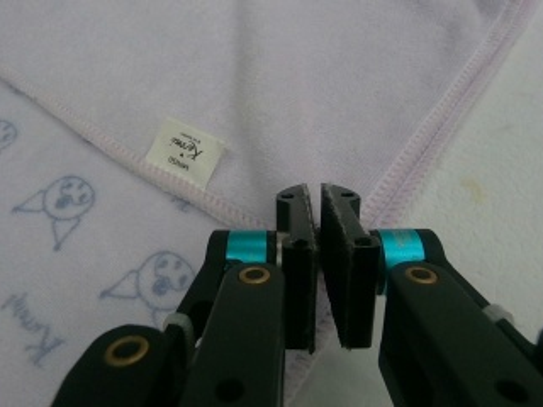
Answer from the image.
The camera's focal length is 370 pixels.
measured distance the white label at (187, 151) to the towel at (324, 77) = 7.0cm.
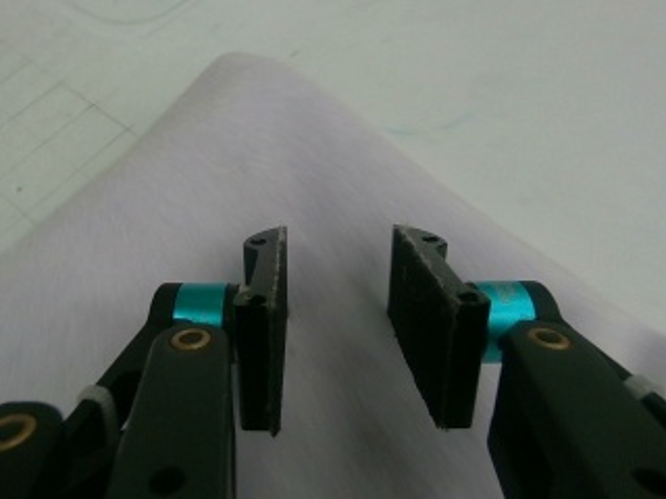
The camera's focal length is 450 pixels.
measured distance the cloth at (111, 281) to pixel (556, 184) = 15.9cm.
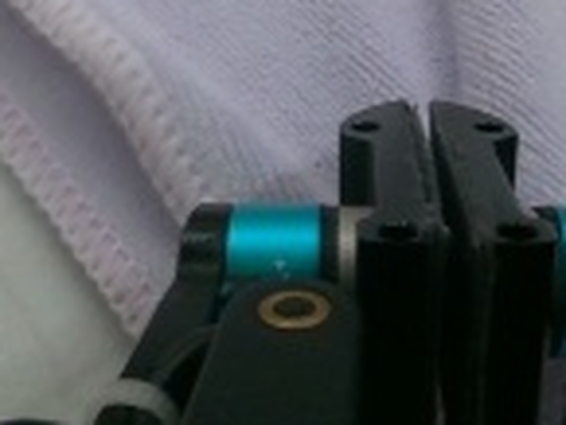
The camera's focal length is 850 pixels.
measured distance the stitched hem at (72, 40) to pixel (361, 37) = 4.2cm.
